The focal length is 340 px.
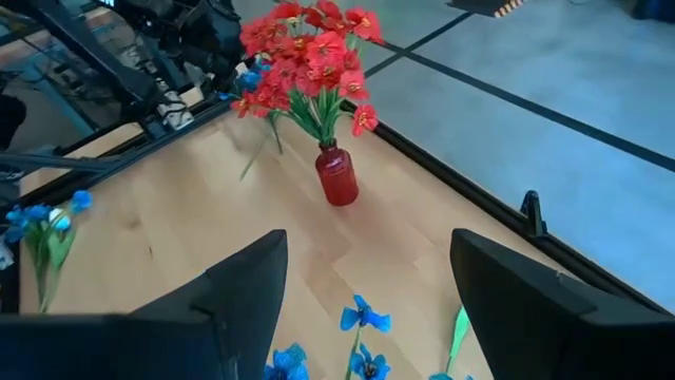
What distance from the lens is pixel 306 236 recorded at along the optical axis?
583 millimetres

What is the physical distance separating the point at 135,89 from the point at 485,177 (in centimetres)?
147.9

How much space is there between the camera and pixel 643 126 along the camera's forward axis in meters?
1.625

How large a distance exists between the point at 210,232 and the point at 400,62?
2.198m

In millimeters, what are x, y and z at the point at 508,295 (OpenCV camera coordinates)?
(39, 24, 78)

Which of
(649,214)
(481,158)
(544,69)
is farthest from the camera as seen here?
(544,69)

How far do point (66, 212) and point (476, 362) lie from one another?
33.64 inches

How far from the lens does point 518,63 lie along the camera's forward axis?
216.0cm

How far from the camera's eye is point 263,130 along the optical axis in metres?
0.806

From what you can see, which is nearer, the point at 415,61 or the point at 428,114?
the point at 428,114

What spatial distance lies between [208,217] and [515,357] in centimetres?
65.3

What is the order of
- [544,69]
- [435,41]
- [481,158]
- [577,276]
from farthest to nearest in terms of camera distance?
[435,41] → [544,69] → [481,158] → [577,276]

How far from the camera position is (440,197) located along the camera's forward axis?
57.8 centimetres

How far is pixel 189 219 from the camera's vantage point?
67.0cm

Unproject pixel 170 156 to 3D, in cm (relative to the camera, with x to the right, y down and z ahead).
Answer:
(-40.1, -8.0, 81.8)

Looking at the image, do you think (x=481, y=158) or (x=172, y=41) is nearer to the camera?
(x=172, y=41)

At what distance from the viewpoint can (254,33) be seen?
400mm

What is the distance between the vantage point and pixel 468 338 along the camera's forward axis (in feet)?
1.410

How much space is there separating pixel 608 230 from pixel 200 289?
1.706m

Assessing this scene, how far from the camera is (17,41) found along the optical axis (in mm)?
1786

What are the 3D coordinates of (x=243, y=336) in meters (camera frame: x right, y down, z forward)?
(-0.019, 0.030, 0.069)

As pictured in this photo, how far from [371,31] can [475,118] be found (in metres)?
1.748

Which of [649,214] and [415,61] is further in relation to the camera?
[415,61]
